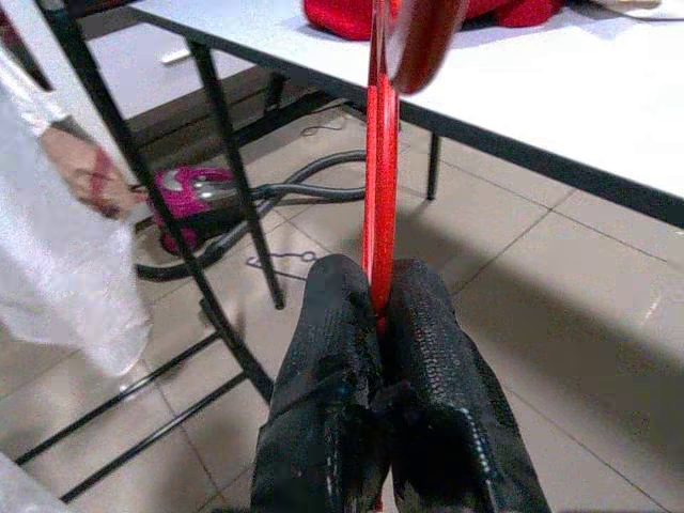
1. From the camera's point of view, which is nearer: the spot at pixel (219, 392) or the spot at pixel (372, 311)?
the spot at pixel (372, 311)
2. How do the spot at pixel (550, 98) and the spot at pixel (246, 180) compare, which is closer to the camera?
the spot at pixel (550, 98)
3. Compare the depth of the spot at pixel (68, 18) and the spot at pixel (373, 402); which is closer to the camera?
the spot at pixel (373, 402)
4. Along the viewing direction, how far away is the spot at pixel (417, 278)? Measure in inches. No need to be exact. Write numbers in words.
three inches
